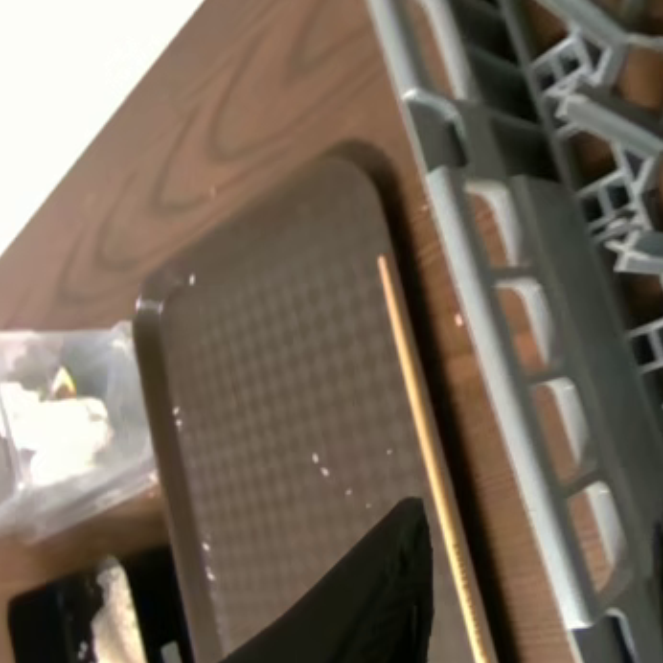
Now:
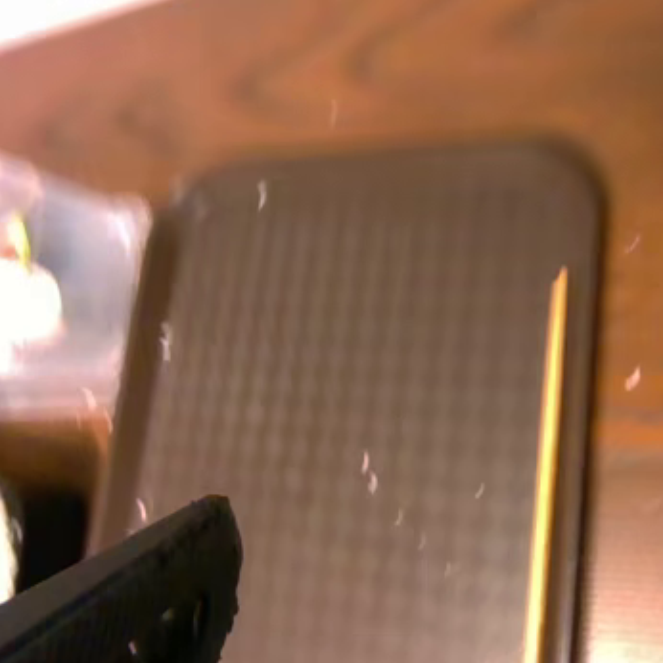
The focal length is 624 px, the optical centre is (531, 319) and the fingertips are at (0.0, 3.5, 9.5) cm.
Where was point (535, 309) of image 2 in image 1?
[375, 290]
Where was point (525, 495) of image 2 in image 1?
[415, 441]
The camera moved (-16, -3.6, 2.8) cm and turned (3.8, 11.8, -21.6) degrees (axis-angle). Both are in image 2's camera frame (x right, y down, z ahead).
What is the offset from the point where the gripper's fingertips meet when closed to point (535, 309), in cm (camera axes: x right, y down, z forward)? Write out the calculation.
Same point in image 1: (375, 290)
Lens distortion: small
Without the rotation = (375, 290) rotated by (-3.8, -11.8, 21.6) degrees = (249, 246)
Disparity in x = 249 - 535 = -286 px
Pixels from centre = 249 - 531 = -282 px
Depth = (focal length × move right - pixels from centre × move ahead) / disparity = (624 × (-16) - (-282) × 2.8) / (-286) = (-9984 - (-789.6)) / (-286) = -9194.4 / (-286) = 32.1 cm
Right of the camera = (x - centre x) × depth / focal length = (535 - 531) × 32.1 / 624 = 0.2 cm
Down from the camera = (y - centre y) × depth / focal length = (309 - 319) × 32.1 / 624 = -0.5 cm
From the fingertips = (right, down, depth) - fingertips = (0.2, -0.5, 32.1) - (0.0, 3.5, 9.5) = (0.2, -4.0, 22.6) cm
If I closed now, would that point be between the fingertips? no
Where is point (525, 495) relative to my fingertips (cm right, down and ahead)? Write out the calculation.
Same point in image 1: (415, 441)
Lens distortion: small
Without the rotation = (415, 441) rotated by (-3.8, -11.8, 21.6) degrees = (226, 413)
Disparity in x = 226 - 525 = -299 px
Pixels from centre = 226 - 531 = -305 px
Depth = (focal length × move right - pixels from centre × move ahead) / disparity = (624 × (-16) - (-305) × 2.8) / (-299) = (-9984 - (-854)) / (-299) = -9130 / (-299) = 30.5 cm
Right of the camera = (x - centre x) × depth / focal length = (525 - 531) × 30.5 / 624 = -0.3 cm
Down from the camera = (y - centre y) × depth / focal length = (495 - 319) × 30.5 / 624 = 8.6 cm
From the fingertips = (right, down, depth) - fingertips = (-0.3, 8.6, 30.5) - (0.0, 3.5, 9.5) = (-0.3, 5.1, 21.0) cm
If I closed now, would that point be between the fingertips? no
